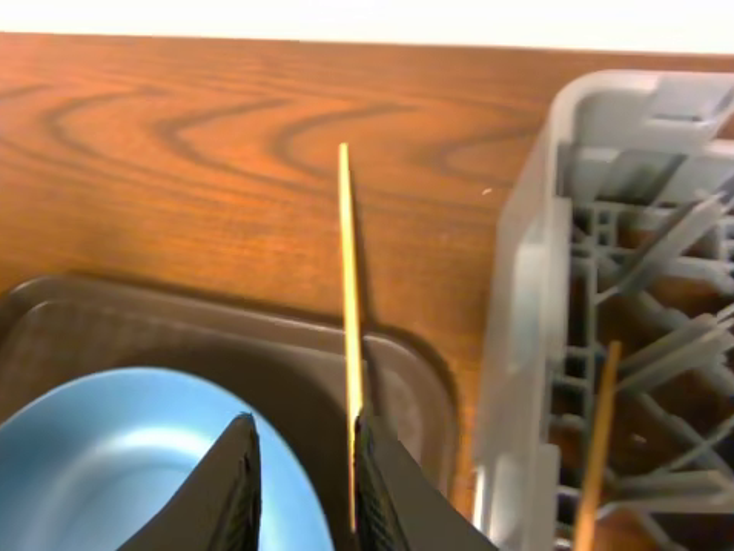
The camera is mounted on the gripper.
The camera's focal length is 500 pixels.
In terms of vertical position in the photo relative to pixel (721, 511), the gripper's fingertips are further up.
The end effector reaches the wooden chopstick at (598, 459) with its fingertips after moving 5.2 inches right, 3.7 inches down and 3.6 inches forward.
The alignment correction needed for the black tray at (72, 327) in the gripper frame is 5.7 inches left and 3.8 inches down.
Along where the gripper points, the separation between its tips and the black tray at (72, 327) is 8.1 inches.
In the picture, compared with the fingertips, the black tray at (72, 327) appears higher.
